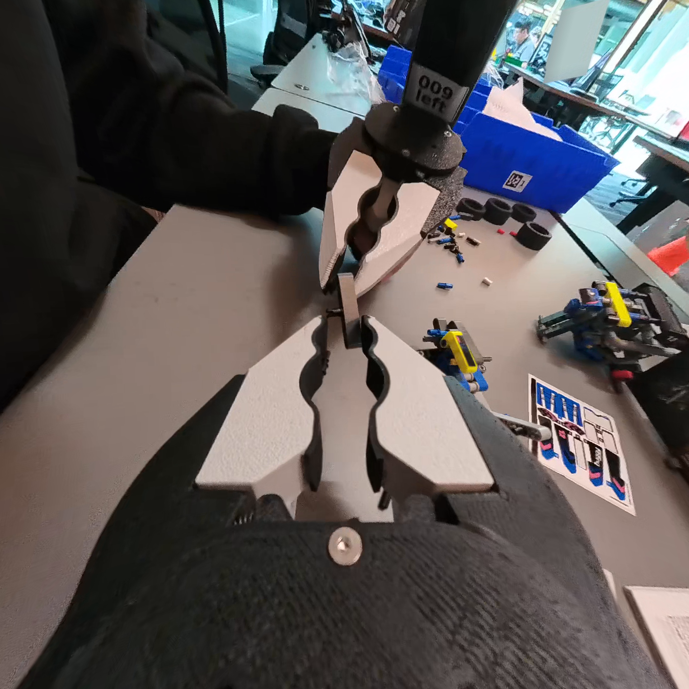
Of the spot at pixel (62, 212) and the spot at pixel (441, 436), the one with the larger depth is the spot at pixel (62, 212).
Of the pair the spot at pixel (411, 385) and the spot at pixel (429, 351), the one farther out is the spot at pixel (429, 351).
Of the spot at pixel (472, 276) and the spot at pixel (520, 538), the camera is closer to the spot at pixel (520, 538).
Along the camera's viewing axis, the spot at pixel (259, 52) is 333.4 cm out.
The straight-line distance between the spot at pixel (411, 385) and the spot at pixel (259, 52) is 478.7 cm.
